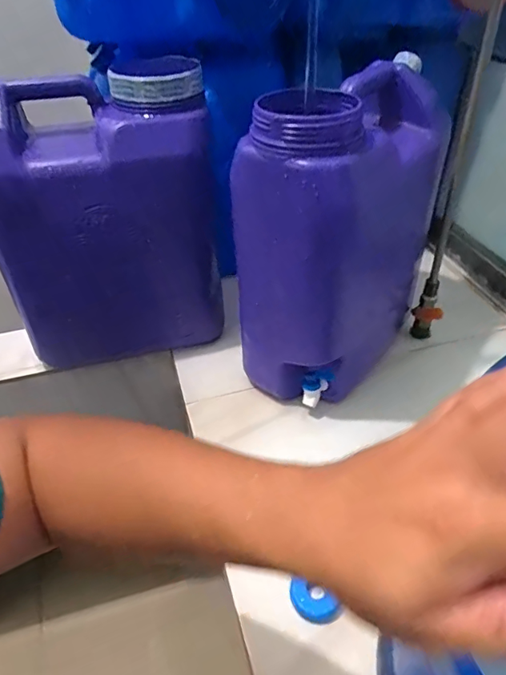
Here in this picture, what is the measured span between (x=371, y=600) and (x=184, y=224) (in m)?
0.66

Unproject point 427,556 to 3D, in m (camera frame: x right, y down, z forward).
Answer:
(0.070, 0.088, 0.192)

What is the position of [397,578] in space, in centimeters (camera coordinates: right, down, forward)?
(6.0, 9.9, 19.7)

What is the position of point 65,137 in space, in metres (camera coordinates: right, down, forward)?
(-0.255, -0.272, 0.649)

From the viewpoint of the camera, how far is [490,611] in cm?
18.2

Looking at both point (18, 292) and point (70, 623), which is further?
point (70, 623)

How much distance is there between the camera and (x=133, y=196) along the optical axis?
27.85 inches

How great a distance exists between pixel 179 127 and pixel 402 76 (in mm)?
295

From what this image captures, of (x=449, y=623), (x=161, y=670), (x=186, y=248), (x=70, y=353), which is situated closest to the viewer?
(x=449, y=623)

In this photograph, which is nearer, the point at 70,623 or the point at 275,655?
the point at 275,655

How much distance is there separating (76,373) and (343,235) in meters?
0.52

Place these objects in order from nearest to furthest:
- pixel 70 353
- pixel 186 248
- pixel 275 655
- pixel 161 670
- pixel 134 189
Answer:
pixel 275 655 → pixel 134 189 → pixel 186 248 → pixel 70 353 → pixel 161 670

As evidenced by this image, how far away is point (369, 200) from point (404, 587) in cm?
47.5

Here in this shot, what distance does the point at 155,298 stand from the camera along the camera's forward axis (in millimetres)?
852

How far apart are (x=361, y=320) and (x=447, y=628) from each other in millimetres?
530

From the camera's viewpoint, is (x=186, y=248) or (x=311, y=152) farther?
(x=186, y=248)

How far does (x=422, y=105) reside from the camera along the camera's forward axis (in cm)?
63.2

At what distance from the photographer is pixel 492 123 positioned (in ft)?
2.71

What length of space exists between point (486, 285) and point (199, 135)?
642 mm

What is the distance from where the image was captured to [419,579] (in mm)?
192

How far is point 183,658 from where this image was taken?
4.292ft

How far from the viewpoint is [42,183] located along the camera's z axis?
0.66m

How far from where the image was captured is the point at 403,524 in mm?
202
